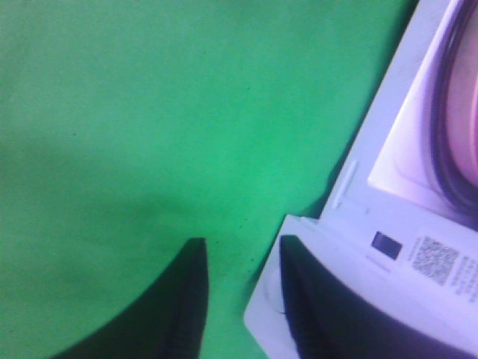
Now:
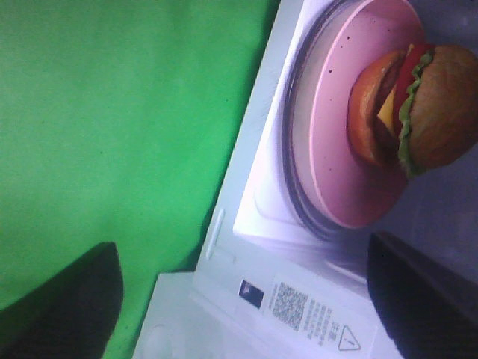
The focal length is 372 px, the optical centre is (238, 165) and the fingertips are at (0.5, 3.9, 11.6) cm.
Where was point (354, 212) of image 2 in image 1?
out of view
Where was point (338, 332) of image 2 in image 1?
out of view
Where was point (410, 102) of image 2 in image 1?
out of view
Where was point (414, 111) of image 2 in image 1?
out of view
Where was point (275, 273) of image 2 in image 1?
[417, 227]
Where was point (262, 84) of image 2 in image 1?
[417, 28]
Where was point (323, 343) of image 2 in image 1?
[475, 301]
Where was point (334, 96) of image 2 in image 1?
out of view
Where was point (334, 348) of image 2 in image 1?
out of view
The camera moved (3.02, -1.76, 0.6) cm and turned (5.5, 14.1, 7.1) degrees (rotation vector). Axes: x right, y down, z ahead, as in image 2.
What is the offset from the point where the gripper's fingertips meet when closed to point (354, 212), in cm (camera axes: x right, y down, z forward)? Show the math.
Same point in image 1: out of view, so can't triangulate
Depth by eye ≈ 33.9 cm
Right of the camera ≈ 10.4 cm
Down from the camera ≈ 4.2 cm
Offset = (right, down, depth) - fingertips = (10.4, 4.2, 33.9) - (0.5, 3.9, 11.6) = (9.9, 0.3, 22.3) cm
Between the fingers? no
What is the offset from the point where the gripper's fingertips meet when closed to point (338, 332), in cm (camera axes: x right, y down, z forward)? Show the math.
Same point in image 1: out of view, so can't triangulate
Depth by eye ≈ 17.7 cm
Right of the camera ≈ 4.7 cm
Down from the camera ≈ 7.8 cm
Offset = (right, down, depth) - fingertips = (4.7, 7.8, 17.7) - (0.5, 3.9, 11.6) = (4.2, 3.9, 6.1) cm
Between the fingers? no
